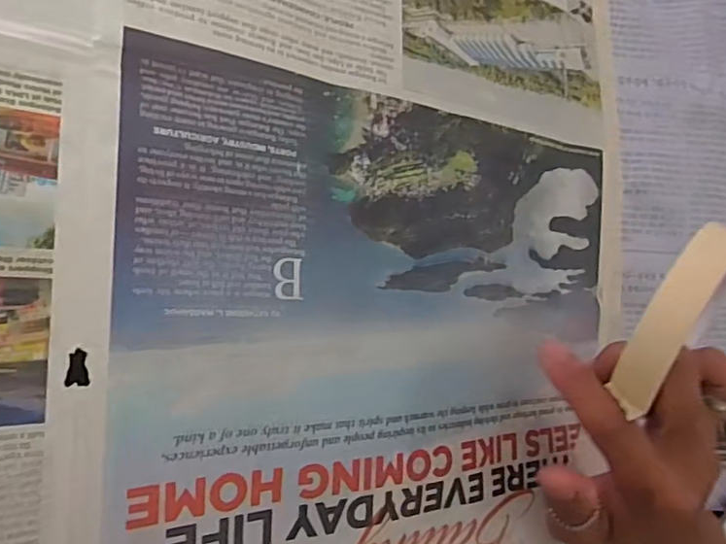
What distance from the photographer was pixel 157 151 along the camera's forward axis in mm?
229

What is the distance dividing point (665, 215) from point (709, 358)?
151 millimetres

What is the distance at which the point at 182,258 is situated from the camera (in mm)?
231

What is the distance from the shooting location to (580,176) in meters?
0.370

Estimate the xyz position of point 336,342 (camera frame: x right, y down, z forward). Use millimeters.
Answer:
(-12, 32, 265)

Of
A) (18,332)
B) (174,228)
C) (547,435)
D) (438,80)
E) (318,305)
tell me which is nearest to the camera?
(18,332)

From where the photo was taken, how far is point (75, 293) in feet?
0.695

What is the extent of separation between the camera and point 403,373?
0.284 metres

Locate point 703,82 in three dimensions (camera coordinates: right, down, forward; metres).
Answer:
(0.246, -0.138, 0.422)

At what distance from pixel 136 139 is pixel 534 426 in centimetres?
26.3

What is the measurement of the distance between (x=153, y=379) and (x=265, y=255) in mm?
67

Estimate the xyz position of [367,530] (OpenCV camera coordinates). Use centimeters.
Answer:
(0.2, 12.0, 27.2)

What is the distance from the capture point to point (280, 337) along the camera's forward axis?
0.818ft

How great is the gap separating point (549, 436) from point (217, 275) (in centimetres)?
22.4

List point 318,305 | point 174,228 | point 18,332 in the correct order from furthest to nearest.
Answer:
point 318,305 > point 174,228 > point 18,332

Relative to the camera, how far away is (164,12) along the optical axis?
0.238 m

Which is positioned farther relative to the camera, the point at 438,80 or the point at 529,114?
the point at 529,114

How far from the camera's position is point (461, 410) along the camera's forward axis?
0.306 meters

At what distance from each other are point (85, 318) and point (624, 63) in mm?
380

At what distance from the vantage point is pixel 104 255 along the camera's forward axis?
0.217 metres

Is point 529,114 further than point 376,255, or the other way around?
point 529,114

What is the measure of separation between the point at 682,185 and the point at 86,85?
375 millimetres
